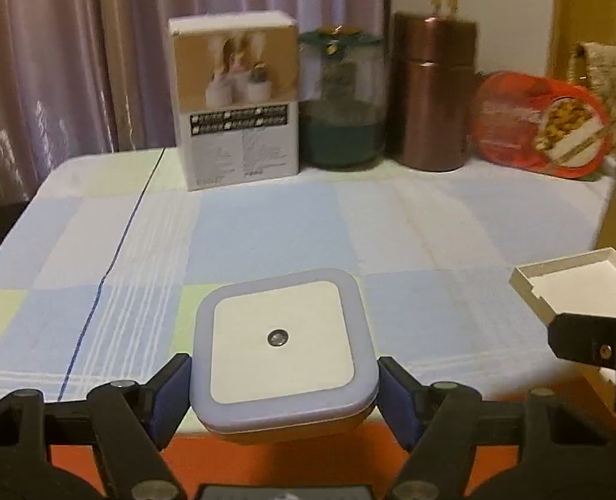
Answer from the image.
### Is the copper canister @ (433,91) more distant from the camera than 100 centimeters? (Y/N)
N

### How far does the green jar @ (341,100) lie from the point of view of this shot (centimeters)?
That's 48.8 centimeters.

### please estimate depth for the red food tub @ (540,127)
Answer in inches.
20.8 inches, roughly.

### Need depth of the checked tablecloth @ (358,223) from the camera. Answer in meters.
Roughly 0.440 meters.

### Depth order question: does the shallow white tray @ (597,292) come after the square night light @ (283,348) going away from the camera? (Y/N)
Y

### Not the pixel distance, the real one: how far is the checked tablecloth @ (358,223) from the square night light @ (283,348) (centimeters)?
Straight line: 30.7 centimeters.

